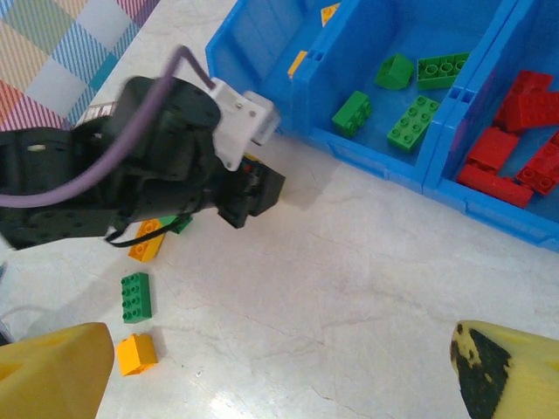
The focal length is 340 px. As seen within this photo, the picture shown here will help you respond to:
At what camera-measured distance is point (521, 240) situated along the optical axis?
0.337m

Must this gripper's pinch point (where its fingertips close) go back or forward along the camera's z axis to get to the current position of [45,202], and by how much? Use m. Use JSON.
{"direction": "forward", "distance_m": 0.121}

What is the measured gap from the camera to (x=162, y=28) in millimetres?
676

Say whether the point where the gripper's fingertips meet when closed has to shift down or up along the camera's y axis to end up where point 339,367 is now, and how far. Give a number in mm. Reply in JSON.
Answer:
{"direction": "down", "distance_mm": 131}

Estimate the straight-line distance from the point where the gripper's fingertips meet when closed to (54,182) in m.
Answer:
0.206

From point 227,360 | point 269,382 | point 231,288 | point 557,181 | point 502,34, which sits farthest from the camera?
point 231,288

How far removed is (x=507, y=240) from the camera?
1.118ft

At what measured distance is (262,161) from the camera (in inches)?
19.00

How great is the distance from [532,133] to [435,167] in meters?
0.125

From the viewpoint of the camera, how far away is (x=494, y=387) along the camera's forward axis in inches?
3.00

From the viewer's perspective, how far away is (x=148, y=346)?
44.5 cm

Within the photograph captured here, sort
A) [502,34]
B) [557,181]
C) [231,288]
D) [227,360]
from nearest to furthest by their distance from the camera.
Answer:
[502,34]
[557,181]
[227,360]
[231,288]

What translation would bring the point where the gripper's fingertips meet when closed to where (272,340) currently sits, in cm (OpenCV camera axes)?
(-0.5, 11.5, 30.6)

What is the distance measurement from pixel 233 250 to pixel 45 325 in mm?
345

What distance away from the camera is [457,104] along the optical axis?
29.1 centimetres

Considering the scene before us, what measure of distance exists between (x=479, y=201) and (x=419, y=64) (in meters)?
0.198

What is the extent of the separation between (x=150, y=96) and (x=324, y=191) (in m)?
0.263

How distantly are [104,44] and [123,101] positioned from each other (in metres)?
0.625

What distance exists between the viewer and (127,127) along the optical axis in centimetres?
21.5

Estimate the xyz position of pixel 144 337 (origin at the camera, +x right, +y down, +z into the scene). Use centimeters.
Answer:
(-17.2, 16.6, 44.8)

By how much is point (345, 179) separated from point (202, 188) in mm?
190

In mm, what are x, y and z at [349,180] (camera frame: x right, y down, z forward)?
(92, -38, 425)

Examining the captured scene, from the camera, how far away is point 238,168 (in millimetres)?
343

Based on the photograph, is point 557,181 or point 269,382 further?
point 269,382

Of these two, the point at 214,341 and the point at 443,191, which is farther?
the point at 214,341

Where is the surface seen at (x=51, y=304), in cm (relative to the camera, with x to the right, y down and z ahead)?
(-36.0, 15.1, 54.7)

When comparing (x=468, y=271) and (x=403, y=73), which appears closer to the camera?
(x=468, y=271)
